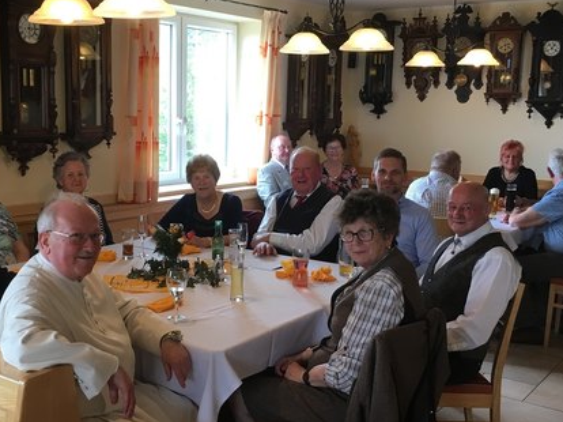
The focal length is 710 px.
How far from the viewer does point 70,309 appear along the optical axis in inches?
83.0

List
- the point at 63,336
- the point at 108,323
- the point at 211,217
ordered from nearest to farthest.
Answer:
1. the point at 63,336
2. the point at 108,323
3. the point at 211,217

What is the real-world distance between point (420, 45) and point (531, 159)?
1487mm

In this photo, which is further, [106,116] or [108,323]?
[106,116]

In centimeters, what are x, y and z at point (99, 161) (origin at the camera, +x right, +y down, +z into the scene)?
(-125, -34, 479)

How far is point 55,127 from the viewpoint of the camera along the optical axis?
430cm

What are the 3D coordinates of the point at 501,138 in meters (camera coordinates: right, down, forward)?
(2.01, -0.67, 6.70)

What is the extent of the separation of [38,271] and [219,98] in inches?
171

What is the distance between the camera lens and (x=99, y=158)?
4.79 metres

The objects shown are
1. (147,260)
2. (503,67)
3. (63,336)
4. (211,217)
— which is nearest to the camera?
(63,336)

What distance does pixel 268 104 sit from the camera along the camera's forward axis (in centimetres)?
616

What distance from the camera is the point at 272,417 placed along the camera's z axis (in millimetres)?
2284

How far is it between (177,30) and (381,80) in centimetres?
239

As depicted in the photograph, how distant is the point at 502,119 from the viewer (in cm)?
669

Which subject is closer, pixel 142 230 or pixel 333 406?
pixel 333 406

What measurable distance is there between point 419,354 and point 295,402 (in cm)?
45

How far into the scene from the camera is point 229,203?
4.16m

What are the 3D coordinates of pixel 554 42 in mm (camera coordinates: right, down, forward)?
(2334, -1445, 6296)

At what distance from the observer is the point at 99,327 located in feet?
7.38

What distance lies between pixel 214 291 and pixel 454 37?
4.55 meters

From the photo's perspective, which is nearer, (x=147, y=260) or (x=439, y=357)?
(x=439, y=357)

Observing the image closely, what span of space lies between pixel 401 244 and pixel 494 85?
331 cm

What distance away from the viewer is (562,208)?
4.74 metres
